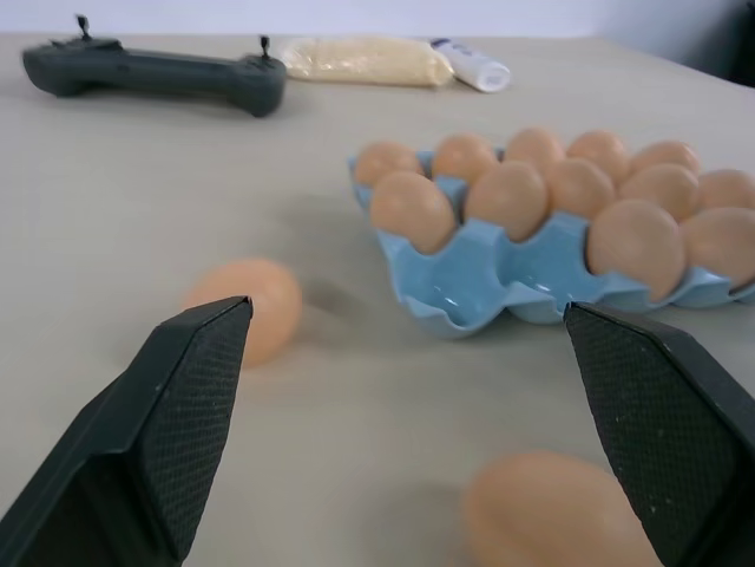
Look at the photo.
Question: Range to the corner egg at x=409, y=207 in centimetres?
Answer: 21.3 centimeters

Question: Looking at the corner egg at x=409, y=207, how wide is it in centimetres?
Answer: 3.0 centimeters

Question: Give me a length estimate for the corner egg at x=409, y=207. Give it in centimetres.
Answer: 4.3 centimeters

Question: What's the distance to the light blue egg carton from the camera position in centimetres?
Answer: 21.0 centimeters

